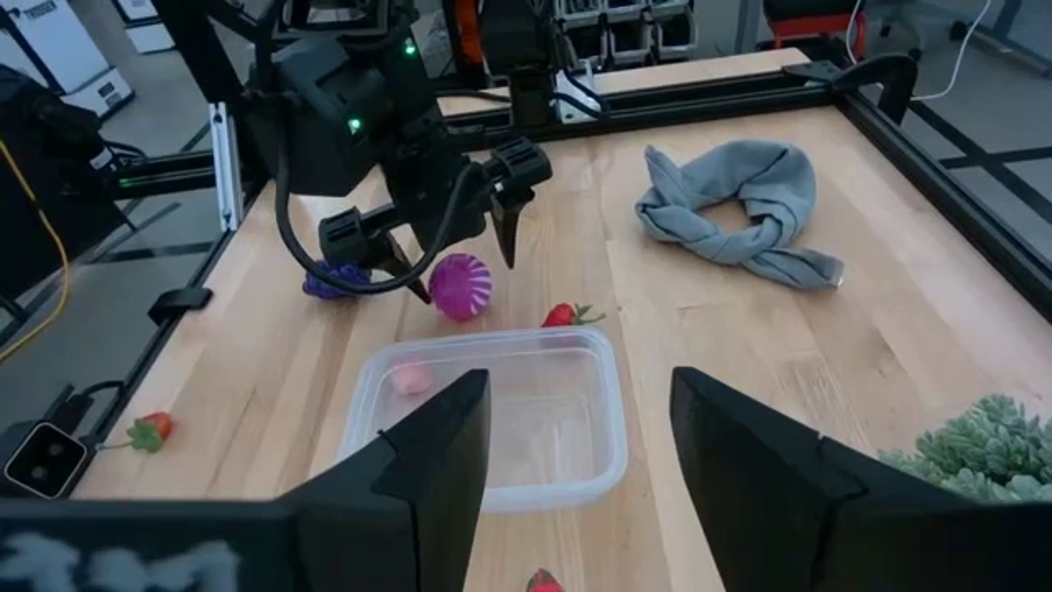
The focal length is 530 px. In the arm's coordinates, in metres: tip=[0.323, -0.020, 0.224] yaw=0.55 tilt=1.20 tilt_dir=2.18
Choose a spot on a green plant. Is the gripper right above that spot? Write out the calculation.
Green plant: at (983, 457)
Spot straight below the gripper: below the picture
Error right in the picture ≈ 0.153 m
Error up in the picture ≈ 0.046 m
Picture right, in the arm's axes = (cos(yaw), sin(yaw)) = (cos(0.55), sin(0.55)) = (0.853, 0.523)
Picture up, in the arm's axes = (-sin(yaw), cos(yaw)) = (-0.523, 0.853)
Move = error right × picture right + error up × picture up = 0.153 × (0.853, 0.523) + 0.046 × (-0.523, 0.853) = (0.106, 0.119) m
Target = tip + move = (0.323, -0.020) + (0.106, 0.119) = (0.429, 0.099) m
Distance to move = √(0.106² + 0.119²) = 0.159 m
Lined up (within 0.02 m)? 0.159 ≥ 0.02, so no
